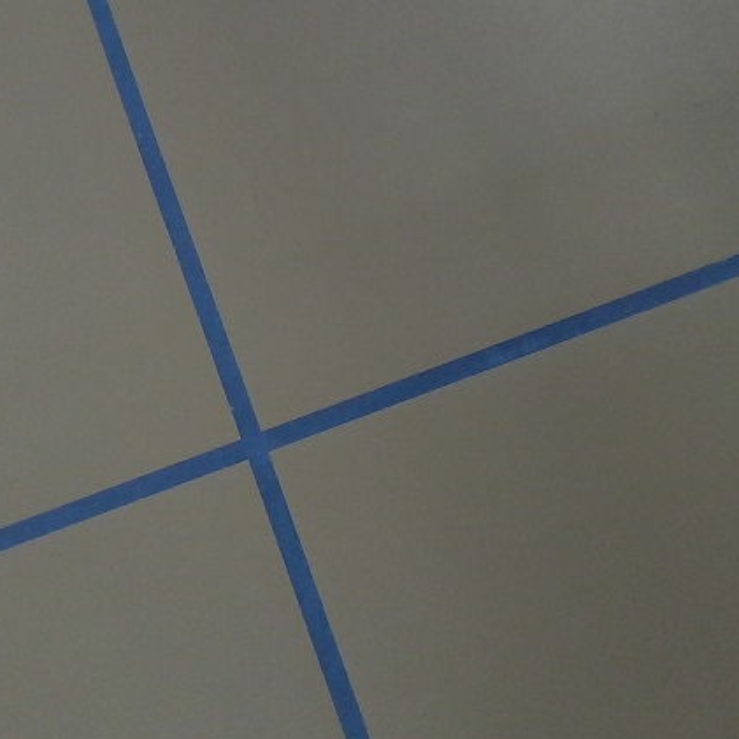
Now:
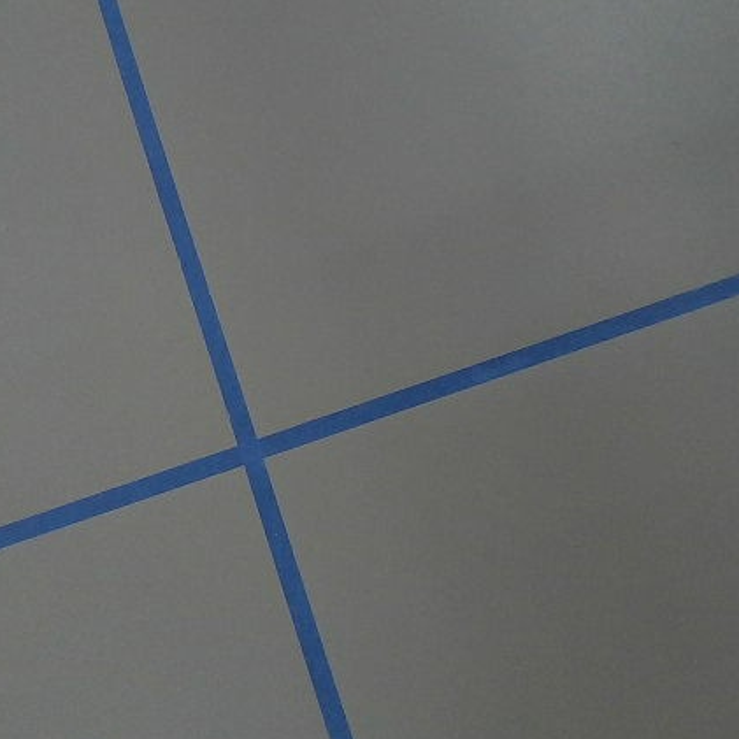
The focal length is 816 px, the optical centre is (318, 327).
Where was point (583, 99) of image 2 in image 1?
[598, 58]
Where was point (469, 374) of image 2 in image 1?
[482, 357]
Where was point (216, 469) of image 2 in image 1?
[220, 464]
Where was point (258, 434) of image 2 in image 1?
[262, 426]
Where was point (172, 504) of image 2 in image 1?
[175, 502]
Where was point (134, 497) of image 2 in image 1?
[135, 495]
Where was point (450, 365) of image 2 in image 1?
[461, 349]
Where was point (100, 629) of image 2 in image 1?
[106, 632]
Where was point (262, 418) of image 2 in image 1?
[265, 410]
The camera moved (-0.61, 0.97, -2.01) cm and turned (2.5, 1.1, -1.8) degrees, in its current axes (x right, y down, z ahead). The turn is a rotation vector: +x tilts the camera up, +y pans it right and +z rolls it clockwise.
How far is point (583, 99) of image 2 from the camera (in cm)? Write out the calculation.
In image 1: (598, 58)
Lens distortion: small
With the camera's turn undone = (598, 58) rotated by (-2.5, -1.1, 1.8) degrees = (585, 107)
Disparity in y = 107 − 99 = 8 px, too small to triangulate
Estimated depth ≈ 42.3 cm
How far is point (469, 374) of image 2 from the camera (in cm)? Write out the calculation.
In image 1: (482, 357)
Lens distortion: small
With the camera's turn undone = (482, 357) rotated by (-2.5, -1.1, 1.8) degrees = (465, 397)
Disparity in y = 397 − 374 = 23 px
Pixels from centre = 397 − 327 = 70 px
Depth = (focal length × move down − pixels from centre × move ahead) ÷ disparity = (816 × 0.97 − 70 × (-2.01)) ÷ 23 = (791.52 − (-140.7)) ÷ 23 = 932.22 ÷ 23 = 40.5 cm
